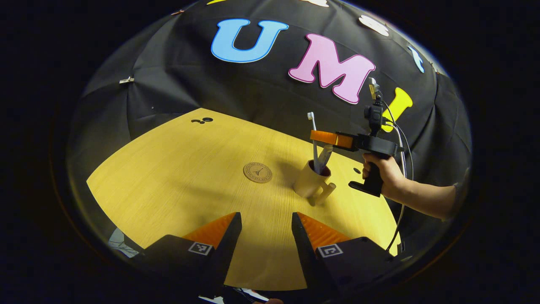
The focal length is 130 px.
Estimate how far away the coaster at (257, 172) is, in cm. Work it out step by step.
Actual size: about 9.0 cm
Edge pixels: (243, 169), (272, 175)
Apparent size = sqrt((272 - 243)^2 + (175 - 169)^2) = 30 px
Distance from the camera = focal length * actual size / apparent size = 130 * 9.0 / 30 = 39.0 cm
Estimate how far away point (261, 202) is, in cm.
31.2
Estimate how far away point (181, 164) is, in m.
0.318
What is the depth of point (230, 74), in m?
0.504
